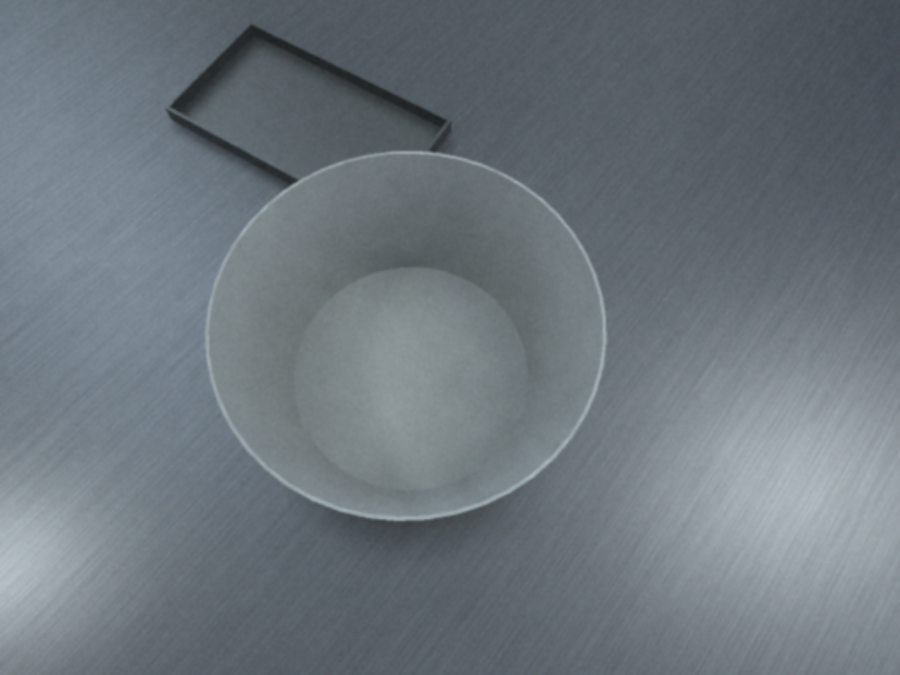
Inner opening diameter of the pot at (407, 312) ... 155 mm
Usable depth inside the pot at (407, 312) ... 72 mm
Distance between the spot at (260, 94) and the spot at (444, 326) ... 195 mm
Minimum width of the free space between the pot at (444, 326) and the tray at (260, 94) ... 26 mm
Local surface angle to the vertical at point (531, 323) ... 15 deg
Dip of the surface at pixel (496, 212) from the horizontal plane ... 76 deg
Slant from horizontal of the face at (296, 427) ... 75 deg
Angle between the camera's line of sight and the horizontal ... 68 deg
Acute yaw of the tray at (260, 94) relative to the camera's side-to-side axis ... 31 deg
